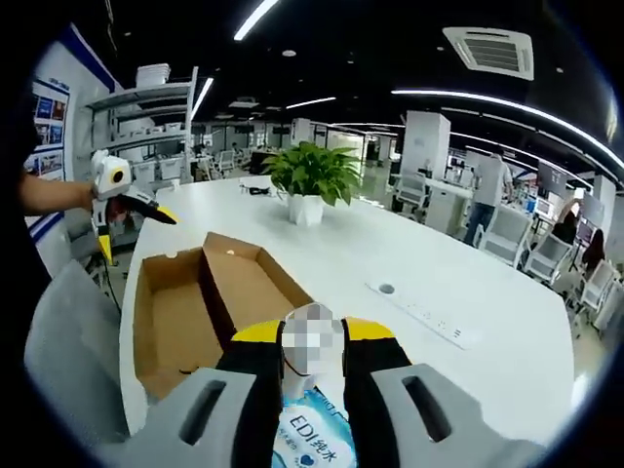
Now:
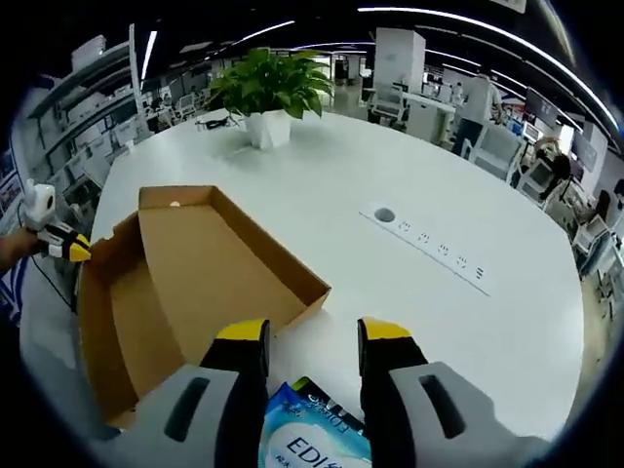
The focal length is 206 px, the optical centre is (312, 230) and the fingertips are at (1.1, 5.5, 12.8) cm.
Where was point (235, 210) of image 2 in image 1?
[277, 267]
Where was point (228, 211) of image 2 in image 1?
[271, 267]
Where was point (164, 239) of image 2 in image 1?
[225, 273]
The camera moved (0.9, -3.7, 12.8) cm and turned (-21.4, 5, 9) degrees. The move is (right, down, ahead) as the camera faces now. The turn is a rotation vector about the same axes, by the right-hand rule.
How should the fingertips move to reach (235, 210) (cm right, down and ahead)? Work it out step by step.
Match in image 1: (277, 267)
Lens distortion: too large to triangulate
Estimated depth ≈ 31.3 cm
Right of the camera ≈ -12.4 cm
Down from the camera ≈ -3.3 cm
Offset = (right, down, depth) − fingertips = (-12.4, -3.3, 31.3) − (1.1, 5.5, 12.8) = (-13.5, -8.8, 18.5) cm
Between the fingers? no
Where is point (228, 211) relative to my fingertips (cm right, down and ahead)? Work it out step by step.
Match in image 1: (271, 267)
Lens distortion: too large to triangulate
Estimated depth ≈ 32.6 cm
Right of the camera ≈ -14.2 cm
Down from the camera ≈ -3.3 cm
Offset = (right, down, depth) − fingertips = (-14.2, -3.3, 32.6) − (1.1, 5.5, 12.8) = (-15.3, -8.8, 19.8) cm
Between the fingers? no
